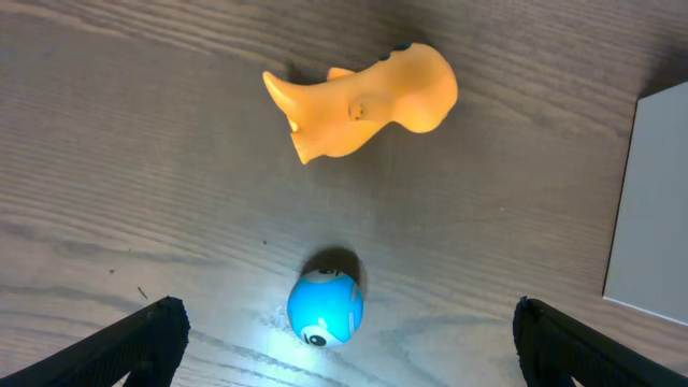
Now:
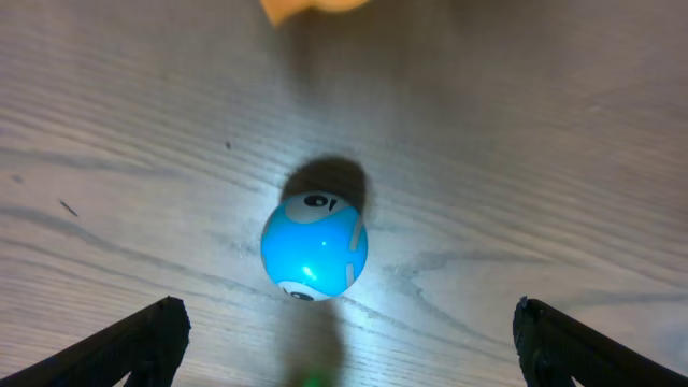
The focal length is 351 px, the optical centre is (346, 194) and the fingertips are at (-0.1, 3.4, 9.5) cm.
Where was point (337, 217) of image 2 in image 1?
[341, 280]
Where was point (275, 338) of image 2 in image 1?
out of view
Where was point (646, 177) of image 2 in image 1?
[551, 252]
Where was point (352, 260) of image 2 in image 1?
[352, 310]
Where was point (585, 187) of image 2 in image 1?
[512, 261]
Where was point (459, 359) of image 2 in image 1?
out of view
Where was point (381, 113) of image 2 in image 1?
[366, 217]
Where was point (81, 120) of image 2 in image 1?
[167, 228]
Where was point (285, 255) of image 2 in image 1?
[306, 306]
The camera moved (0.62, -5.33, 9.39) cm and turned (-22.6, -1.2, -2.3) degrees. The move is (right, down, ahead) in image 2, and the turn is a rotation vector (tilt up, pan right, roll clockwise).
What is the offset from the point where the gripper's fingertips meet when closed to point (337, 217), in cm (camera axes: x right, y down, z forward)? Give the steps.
In image 1: (341, 280)
Lens distortion: small
With the camera's turn undone = (341, 280) rotated by (22.6, 1.2, 2.3) degrees = (348, 139)
Disparity in y = 139 − 217 = -78 px
Pixels from centre = 139 − 194 = -55 px
Depth = (focal length × move down − pixels from centre × move ahead) / disparity = (351 × (-5.33) − (-55) × 9.39) / (-78) = (-1870.83 − (-516.45)) / (-78) = -1354.38 / (-78) = 17.4 cm
Right of the camera = (x − centre x) × depth / focal length = (337 − 346) × 17.4 / 351 = -0.4 cm
Down from the camera = (y − centre y) × depth / focal length = (217 − 194) × 17.4 / 351 = 1.1 cm
From the fingertips = (right, down, depth) − fingertips = (-0.4, 1.1, 17.4) − (-0.1, 3.4, 9.5) = (-0.3, -2.3, 7.9) cm
Would closing now pinch that exact spot? no
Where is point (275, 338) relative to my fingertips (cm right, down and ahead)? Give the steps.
In image 1: out of view, so can't triangulate
Depth ≈ 25.9 cm
Right of the camera = (x − centre x) × depth / focal length = (275 − 346) × 25.9 / 351 = -5.2 cm
Down from the camera = (y − centre y) × depth / focal length = (338 − 194) × 25.9 / 351 = 10.6 cm
From the fingertips = (right, down, depth) − fingertips = (-5.2, 10.6, 25.9) − (-0.1, 3.4, 9.5) = (-5.1, 7.2, 16.4) cm
Would closing now pinch that exact spot? no
